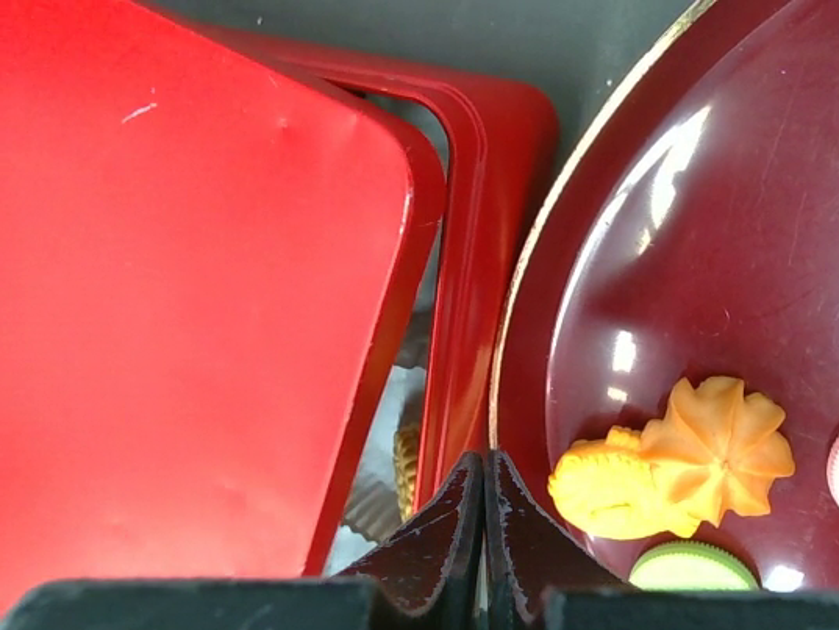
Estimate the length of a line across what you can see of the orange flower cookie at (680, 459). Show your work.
Real size ≈ 7.1 cm
Edge pixels: (554, 498), (778, 430)
Size in pixels = √((778 − 554)² + (498 − 430)²) = 234 px
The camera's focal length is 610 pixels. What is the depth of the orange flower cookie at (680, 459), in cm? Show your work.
Depth = focal length × real size / size in pixels = 610 × 7.1 / 234 = 18.5 cm
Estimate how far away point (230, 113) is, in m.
0.130
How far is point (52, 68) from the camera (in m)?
0.145
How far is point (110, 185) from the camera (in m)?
0.150
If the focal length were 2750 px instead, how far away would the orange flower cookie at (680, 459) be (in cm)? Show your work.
Depth = focal length × real size / size in pixels = 2750 × 7.1 / 234 = 83.4 cm
